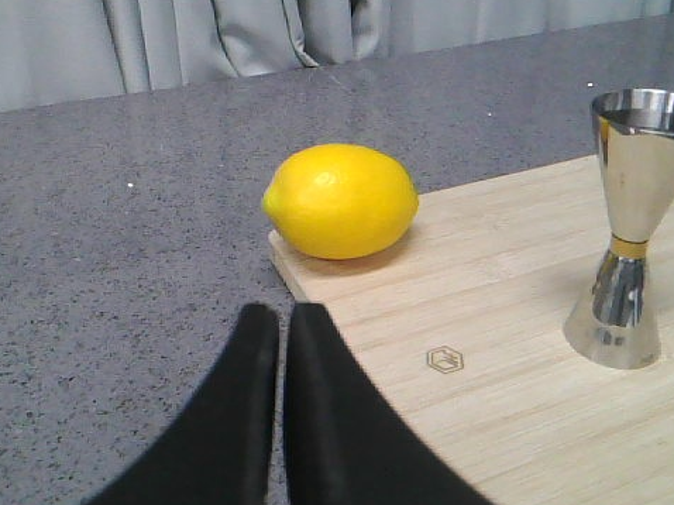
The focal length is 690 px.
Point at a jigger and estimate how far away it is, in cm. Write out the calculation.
Position in the image: (635, 230)
Opposite edges: (590, 359), (663, 90)
Size in the image = √((663 - 590)² + (359 - 90)²) = 279 px
True size ≈ 12.3 cm
Depth = focal length · true size / size in the image = 690 · 12.3 / 279 = 30.4 cm
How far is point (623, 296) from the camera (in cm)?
30.7
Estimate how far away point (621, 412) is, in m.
0.289
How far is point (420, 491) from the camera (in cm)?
6.6
